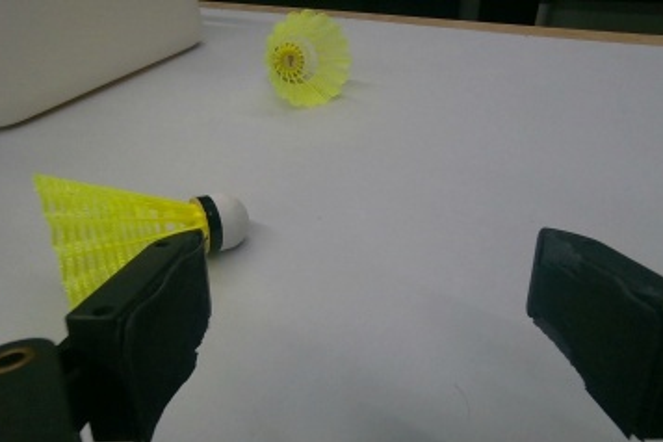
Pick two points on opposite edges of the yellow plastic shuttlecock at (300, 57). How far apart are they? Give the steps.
Physical size: about 6.2 cm
Edge pixels: (266, 57), (350, 57)
Apparent size = 350 - 266 = 84 px
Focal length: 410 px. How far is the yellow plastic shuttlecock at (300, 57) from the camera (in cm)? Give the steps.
Distance = focal length * physical size / apparent size = 410 * 6.2 / 84 = 30.3 cm
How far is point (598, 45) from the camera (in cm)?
35.8
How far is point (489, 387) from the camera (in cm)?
13.4
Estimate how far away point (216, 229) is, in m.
0.17
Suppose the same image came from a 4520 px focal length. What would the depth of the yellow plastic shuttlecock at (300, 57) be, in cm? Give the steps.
Distance = focal length * physical size / apparent size = 4520 * 6.2 / 84 = 333.6 cm
